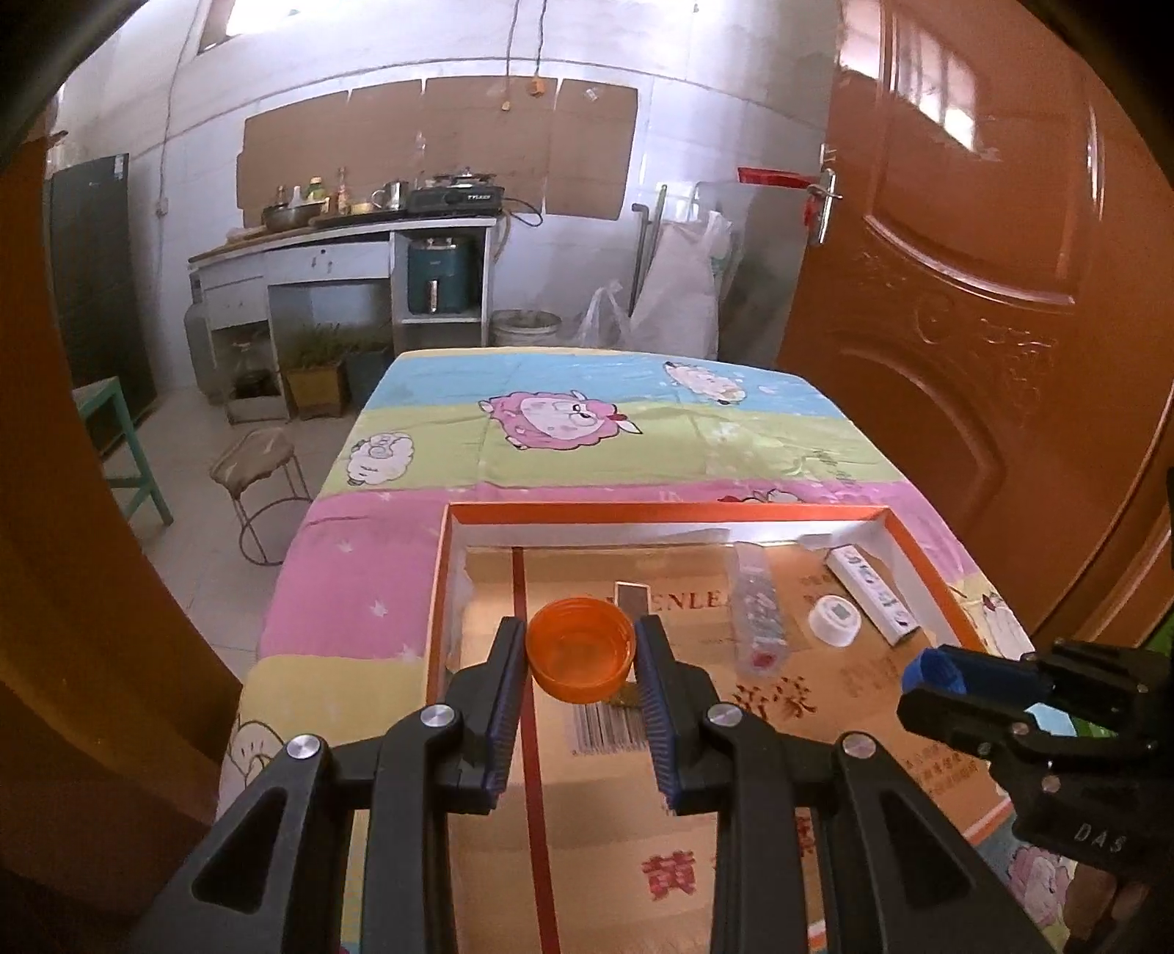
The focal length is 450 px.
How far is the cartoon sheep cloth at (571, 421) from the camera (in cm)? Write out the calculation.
Actual size ≈ 11.5 cm
Edges: (497, 421), (631, 421)
Apparent size = 631 - 497 = 134 px
Distance = focal length * actual size / apparent size = 450 * 11.5 / 134 = 38.6 cm
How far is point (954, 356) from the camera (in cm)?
49.0
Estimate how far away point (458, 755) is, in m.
0.073
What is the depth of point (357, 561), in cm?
22.9
